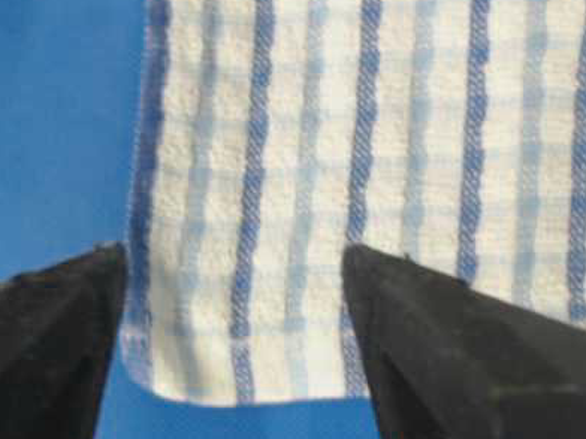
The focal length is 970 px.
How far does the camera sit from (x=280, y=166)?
0.692ft

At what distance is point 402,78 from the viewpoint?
0.682 ft

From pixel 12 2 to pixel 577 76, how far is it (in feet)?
0.432

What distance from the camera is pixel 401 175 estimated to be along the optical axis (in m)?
0.209

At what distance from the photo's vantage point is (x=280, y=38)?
211 mm

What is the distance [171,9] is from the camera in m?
0.214

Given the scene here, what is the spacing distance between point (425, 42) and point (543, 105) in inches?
1.10

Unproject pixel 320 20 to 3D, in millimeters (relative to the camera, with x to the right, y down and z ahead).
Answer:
(6, -43, 209)

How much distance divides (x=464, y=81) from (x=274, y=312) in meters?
0.064

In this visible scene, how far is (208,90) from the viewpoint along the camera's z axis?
0.695 feet

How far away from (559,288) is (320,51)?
0.235 feet

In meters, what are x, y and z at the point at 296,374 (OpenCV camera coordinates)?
(0.001, 0.034, 0.215)

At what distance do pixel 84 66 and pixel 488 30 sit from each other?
0.093 meters

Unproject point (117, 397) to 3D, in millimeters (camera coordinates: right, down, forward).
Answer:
(-41, 41, 223)

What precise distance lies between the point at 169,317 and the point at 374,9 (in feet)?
0.262

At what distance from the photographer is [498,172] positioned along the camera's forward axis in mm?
208

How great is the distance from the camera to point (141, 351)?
215 millimetres

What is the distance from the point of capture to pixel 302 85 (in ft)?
0.690
